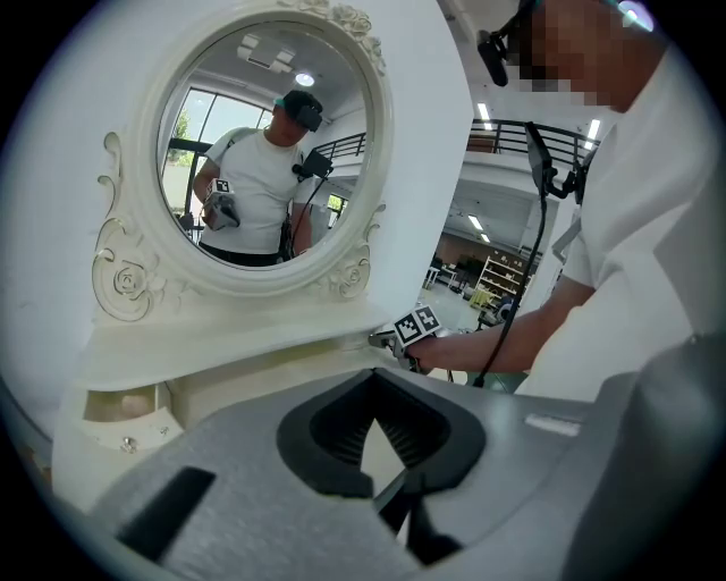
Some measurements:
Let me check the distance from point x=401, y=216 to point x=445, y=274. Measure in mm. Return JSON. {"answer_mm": 5071}
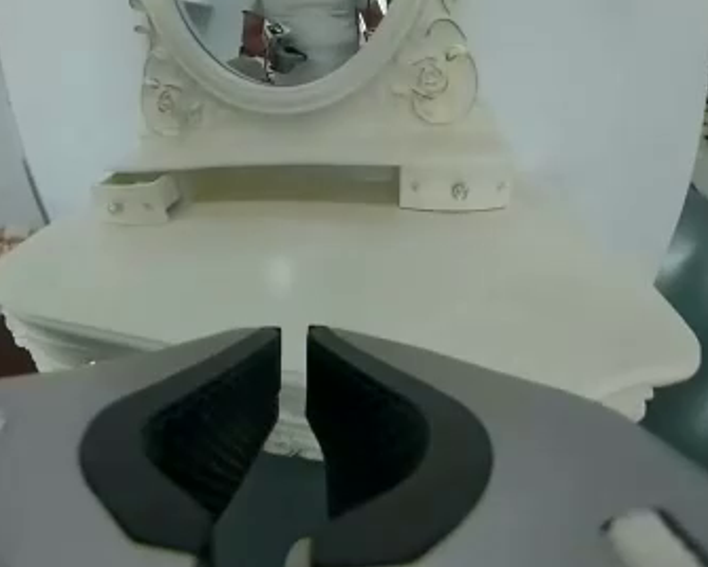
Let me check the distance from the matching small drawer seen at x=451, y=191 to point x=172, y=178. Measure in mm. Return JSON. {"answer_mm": 486}
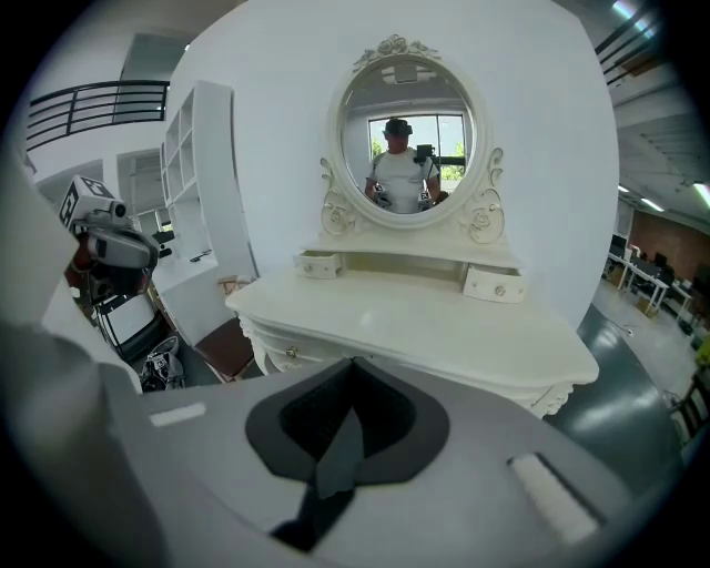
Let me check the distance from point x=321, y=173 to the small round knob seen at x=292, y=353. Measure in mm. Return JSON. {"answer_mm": 681}
